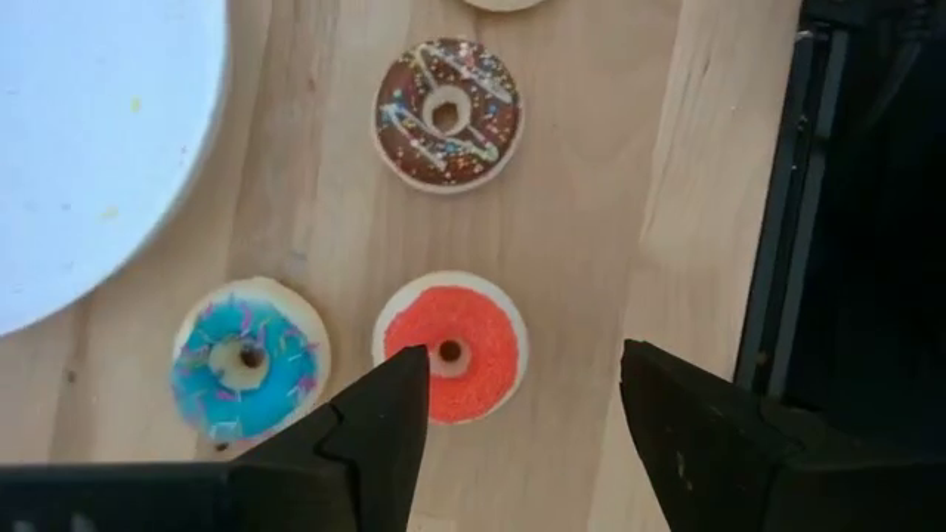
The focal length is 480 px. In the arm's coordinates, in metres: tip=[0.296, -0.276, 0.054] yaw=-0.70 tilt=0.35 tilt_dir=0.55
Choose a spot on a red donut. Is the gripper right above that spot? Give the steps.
Red donut: pixel (454, 352)
Spot straight below the gripper: (493, 329)
Offset right in the picture: about -0.012 m
Offset up in the picture: about -0.007 m
Picture right, in the arm's axes = (cos(yaw), sin(yaw)) = (cos(-0.70), sin(-0.70)) = (0.765, -0.644)
Picture up, in the arm's axes = (-sin(yaw), cos(yaw)) = (0.644, 0.765)
Move = offset right * picture right + offset up * picture up = -0.012 * (0.765, -0.644) + (-0.007) * (0.644, 0.765) = (-0.014, 0.002) m
New position = tip + move = (0.296, -0.276) + (-0.014, 0.002) = (0.282, -0.274) m
Length of the move = sqrt((-0.014)^2 + 0.002^2) = 0.014 m
Lined up (within 0.02 m)? 0.014 < 0.02, so yes
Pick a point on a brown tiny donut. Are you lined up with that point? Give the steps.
Brown tiny donut: pixel (445, 116)
Spot straight below the gripper: (493, 329)
Offset right in the picture: about -0.015 m
Offset up in the picture: about 0.069 m
Picture right, in the arm's axes = (cos(yaw), sin(yaw)) = (cos(-0.70), sin(-0.70)) = (0.765, -0.644)
Picture up, in the arm's axes = (-sin(yaw), cos(yaw)) = (0.644, 0.765)
Move = offset right * picture right + offset up * picture up = -0.015 * (0.765, -0.644) + 0.069 * (0.644, 0.765) = (0.033, 0.062) m
New position = tip + move = (0.296, -0.276) + (0.033, 0.062) = (0.329, -0.214) m
Length of the move = sqrt(0.033^2 + 0.062^2) = 0.070 m
Lined up (within 0.02 m)? 0.070 >= 0.02, so no
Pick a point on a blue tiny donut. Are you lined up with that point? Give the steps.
Blue tiny donut: pixel (247, 359)
Spot straight below the gripper: (493, 329)
Offset right in the picture: about -0.080 m
Offset up in the picture: about -0.011 m
Picture right, in the arm's axes = (cos(yaw), sin(yaw)) = (cos(-0.70), sin(-0.70)) = (0.765, -0.644)
Picture up, in the arm's axes = (-sin(yaw), cos(yaw)) = (0.644, 0.765)
Move = offset right * picture right + offset up * picture up = -0.080 * (0.765, -0.644) + (-0.011) * (0.644, 0.765) = (-0.068, 0.043) m
New position = tip + move = (0.296, -0.276) + (-0.068, 0.043) = (0.228, -0.233) m
Length of the move = sqrt((-0.068)^2 + 0.043^2) = 0.080 m
Lined up (within 0.02 m)? 0.080 >= 0.02, so no
